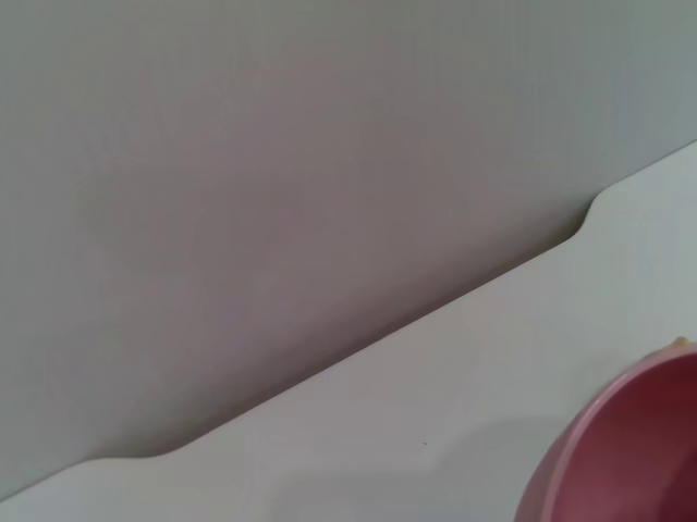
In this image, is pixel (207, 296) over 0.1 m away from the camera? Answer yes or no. yes
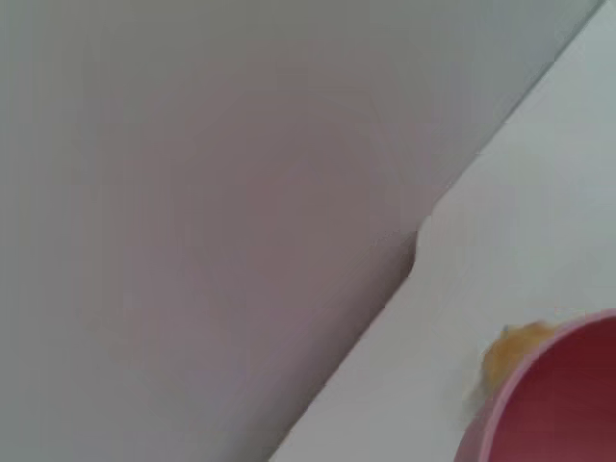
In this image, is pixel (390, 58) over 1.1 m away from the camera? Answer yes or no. no
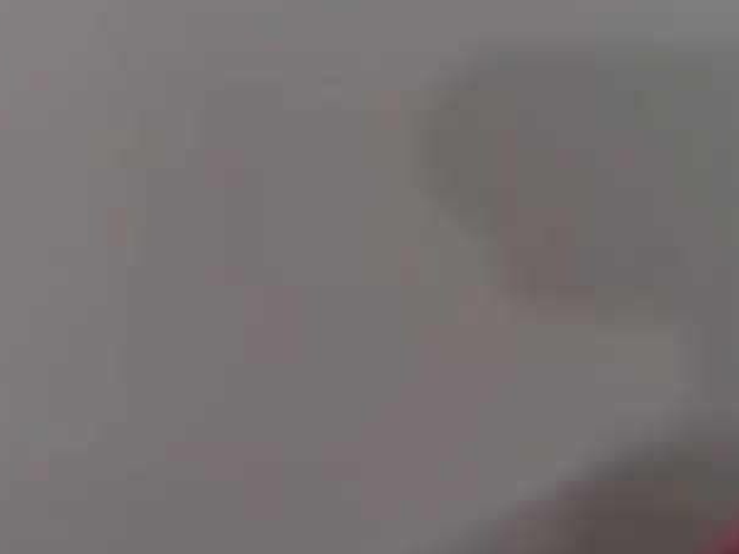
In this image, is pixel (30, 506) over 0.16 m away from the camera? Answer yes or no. yes
